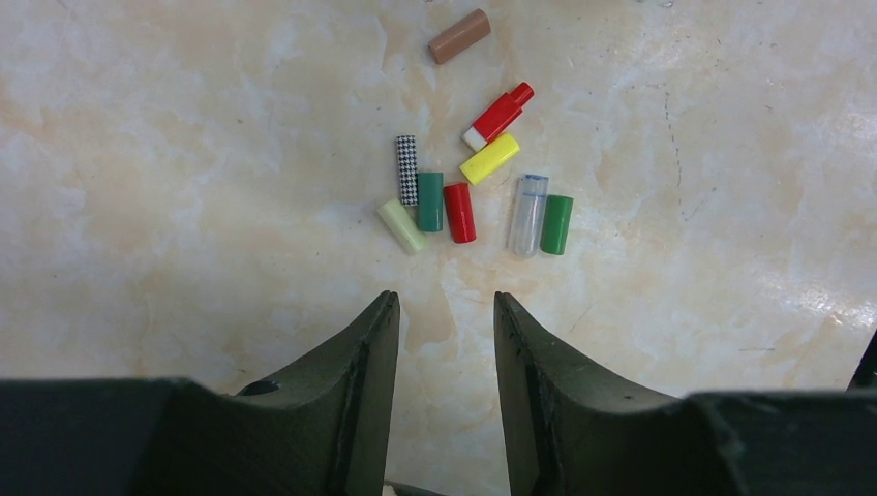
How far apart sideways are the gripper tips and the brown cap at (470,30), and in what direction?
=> Right: 0.5 in.
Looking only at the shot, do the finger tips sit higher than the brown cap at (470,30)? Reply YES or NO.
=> NO.
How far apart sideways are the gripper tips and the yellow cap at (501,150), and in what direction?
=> Right: 1.1 in.
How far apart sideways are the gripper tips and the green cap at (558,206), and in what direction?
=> Right: 2.3 in.
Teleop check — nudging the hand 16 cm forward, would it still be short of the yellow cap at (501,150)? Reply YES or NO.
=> NO.
